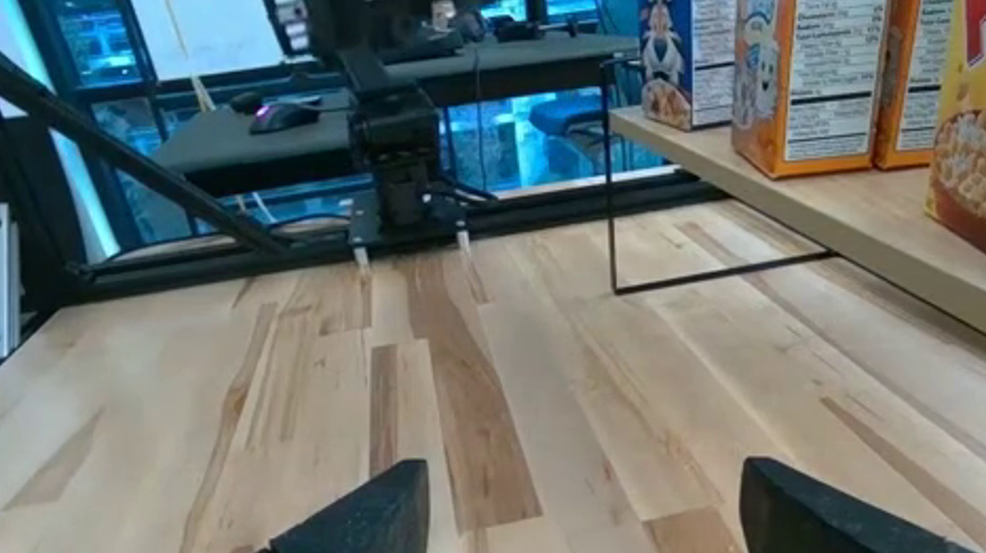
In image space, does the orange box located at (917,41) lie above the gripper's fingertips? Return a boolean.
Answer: true
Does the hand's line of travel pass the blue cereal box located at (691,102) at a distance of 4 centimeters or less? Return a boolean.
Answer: false
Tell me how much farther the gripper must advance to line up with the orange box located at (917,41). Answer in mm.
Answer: 193
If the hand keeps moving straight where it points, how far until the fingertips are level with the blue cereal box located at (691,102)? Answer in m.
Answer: 0.34
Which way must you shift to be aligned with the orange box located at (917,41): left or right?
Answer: right
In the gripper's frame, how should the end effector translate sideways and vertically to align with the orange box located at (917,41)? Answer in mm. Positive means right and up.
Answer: (139, 82)
